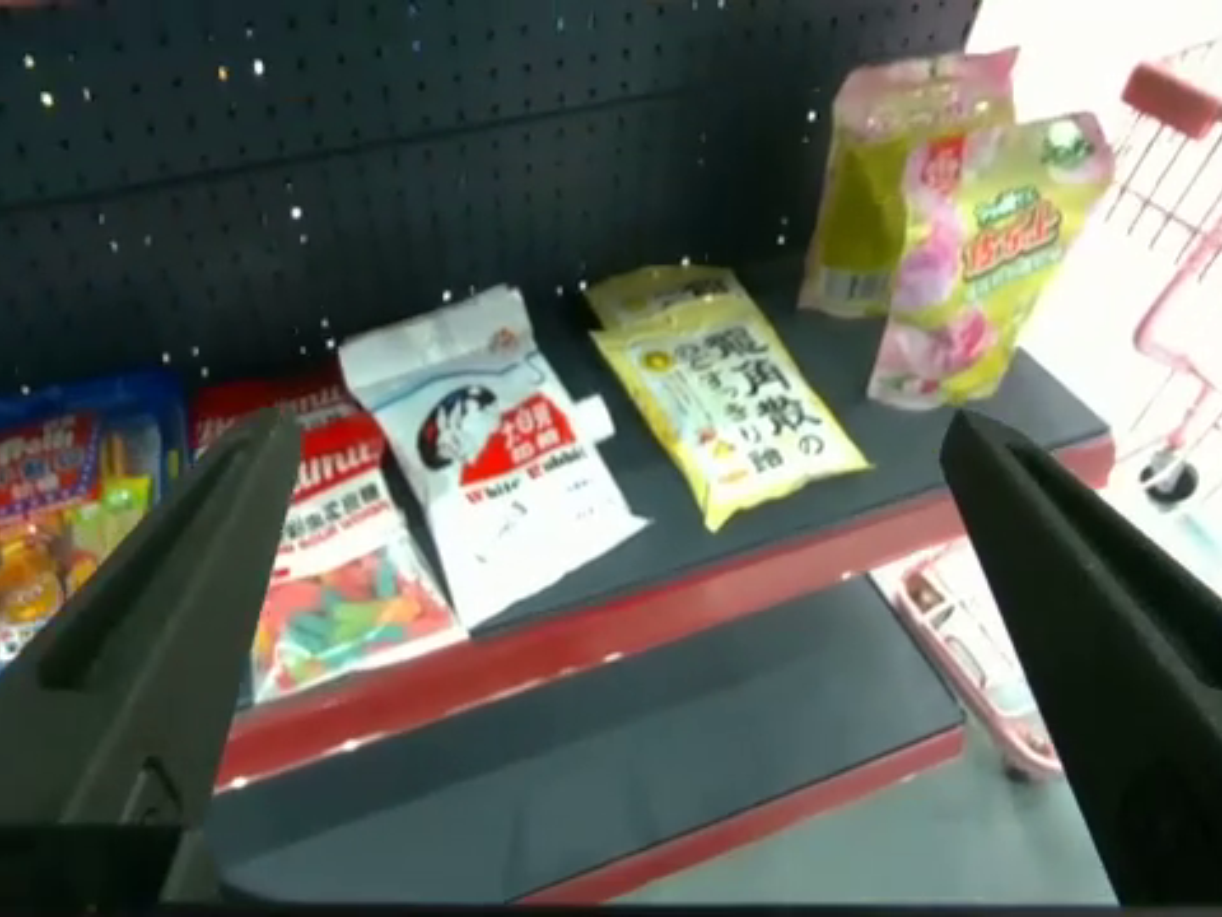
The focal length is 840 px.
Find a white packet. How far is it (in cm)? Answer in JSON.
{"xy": [449, 373], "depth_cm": 58.7}
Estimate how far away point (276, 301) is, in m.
0.62
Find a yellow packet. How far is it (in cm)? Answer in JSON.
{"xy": [749, 431], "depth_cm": 58.7}
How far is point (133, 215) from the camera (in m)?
0.54
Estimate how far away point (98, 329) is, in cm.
58.9
